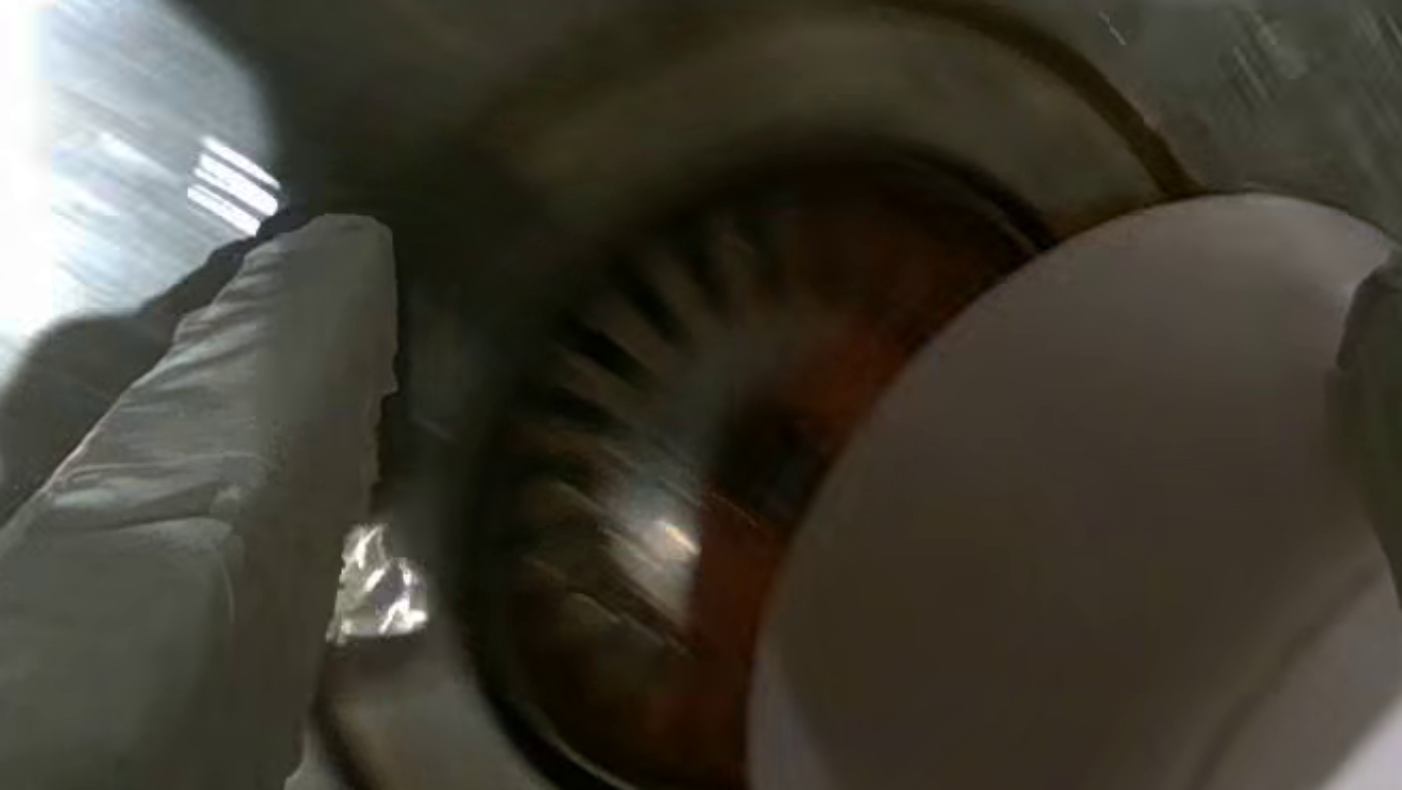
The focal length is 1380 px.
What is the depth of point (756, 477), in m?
0.16
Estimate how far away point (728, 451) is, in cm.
16.1
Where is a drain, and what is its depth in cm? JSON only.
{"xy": [747, 323], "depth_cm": 15.8}
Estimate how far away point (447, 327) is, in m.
0.14
